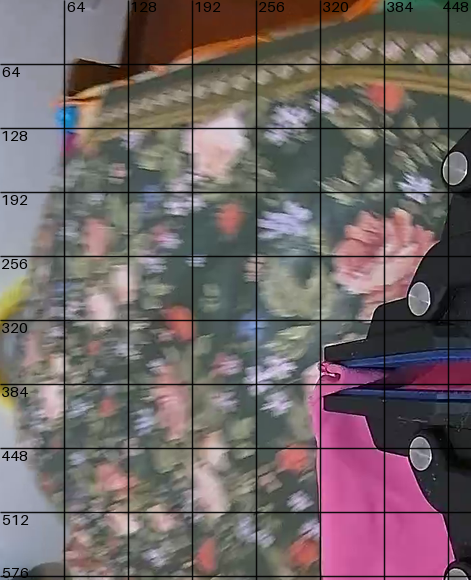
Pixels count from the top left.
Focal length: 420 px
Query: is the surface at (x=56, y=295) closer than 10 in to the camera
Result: No
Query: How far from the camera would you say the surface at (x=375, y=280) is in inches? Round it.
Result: Approximately 8 in
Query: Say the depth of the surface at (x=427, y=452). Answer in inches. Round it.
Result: Approximately 3 in
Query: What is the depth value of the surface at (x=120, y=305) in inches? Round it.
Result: Approximately 14 in
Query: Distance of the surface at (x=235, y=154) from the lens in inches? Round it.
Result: Approximately 10 in
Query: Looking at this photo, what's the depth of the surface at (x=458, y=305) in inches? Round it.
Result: Approximately 3 in
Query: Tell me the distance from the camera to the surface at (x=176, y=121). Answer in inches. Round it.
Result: Approximately 12 in
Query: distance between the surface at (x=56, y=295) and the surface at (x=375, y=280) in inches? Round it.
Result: Approximately 15 in
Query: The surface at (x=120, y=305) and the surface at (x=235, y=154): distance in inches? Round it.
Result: Approximately 7 in
